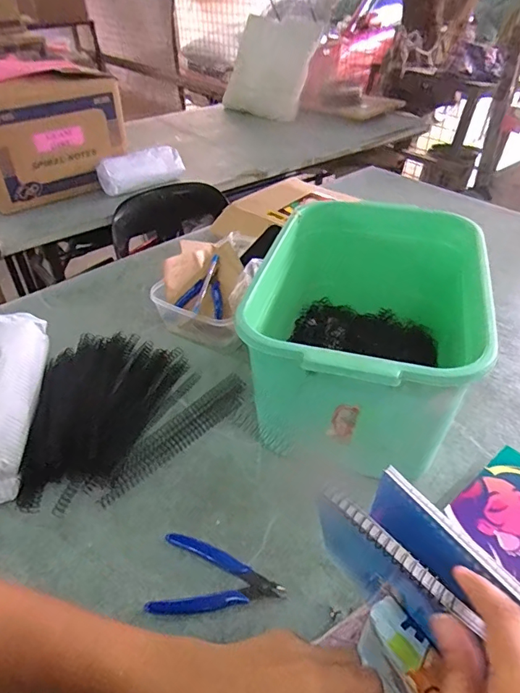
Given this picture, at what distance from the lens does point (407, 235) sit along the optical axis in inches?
24.34

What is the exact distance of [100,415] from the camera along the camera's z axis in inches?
21.97

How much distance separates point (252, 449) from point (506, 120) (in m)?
2.13

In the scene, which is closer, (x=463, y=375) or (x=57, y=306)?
(x=463, y=375)

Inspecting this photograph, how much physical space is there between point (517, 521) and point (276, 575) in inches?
9.16

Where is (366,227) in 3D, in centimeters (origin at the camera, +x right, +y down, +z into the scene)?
(14.6, -16.3, 63.5)

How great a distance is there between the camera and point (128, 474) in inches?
20.77

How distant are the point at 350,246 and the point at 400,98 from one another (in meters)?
2.32

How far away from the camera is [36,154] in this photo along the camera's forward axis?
4.693ft

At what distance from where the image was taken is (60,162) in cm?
147.8

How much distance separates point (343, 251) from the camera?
2.220 ft

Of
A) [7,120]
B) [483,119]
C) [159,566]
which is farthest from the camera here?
[483,119]

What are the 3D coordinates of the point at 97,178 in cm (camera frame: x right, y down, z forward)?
(-54.0, -56.0, 153.9)

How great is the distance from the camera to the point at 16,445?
0.50 meters

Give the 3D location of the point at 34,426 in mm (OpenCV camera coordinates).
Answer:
(-256, 91, 524)

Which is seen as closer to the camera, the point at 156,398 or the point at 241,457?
the point at 241,457

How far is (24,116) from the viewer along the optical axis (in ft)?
4.54

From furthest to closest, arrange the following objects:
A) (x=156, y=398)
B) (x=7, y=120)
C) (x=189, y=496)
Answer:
(x=7, y=120), (x=156, y=398), (x=189, y=496)

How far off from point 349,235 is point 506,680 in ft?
1.79

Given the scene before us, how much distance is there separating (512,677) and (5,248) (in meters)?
1.42

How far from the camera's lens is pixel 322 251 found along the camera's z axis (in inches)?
26.89

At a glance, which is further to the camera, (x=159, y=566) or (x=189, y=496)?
(x=189, y=496)

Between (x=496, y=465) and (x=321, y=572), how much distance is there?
0.697 ft
